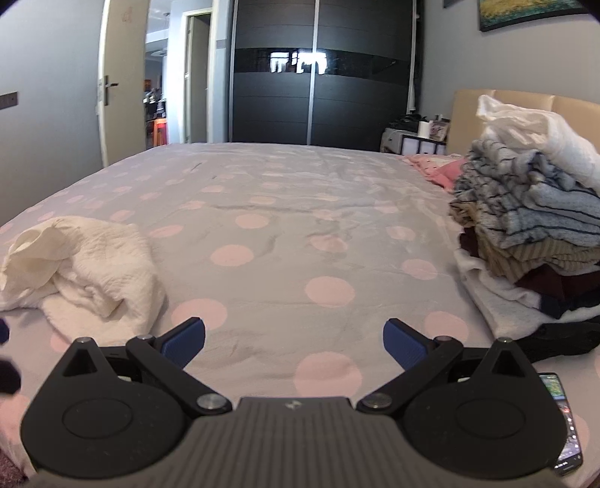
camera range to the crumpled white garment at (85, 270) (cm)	29.6
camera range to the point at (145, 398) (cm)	5.1
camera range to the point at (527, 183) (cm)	22.9
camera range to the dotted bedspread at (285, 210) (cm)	67.4
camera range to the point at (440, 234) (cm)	60.9
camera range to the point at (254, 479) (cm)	3.5
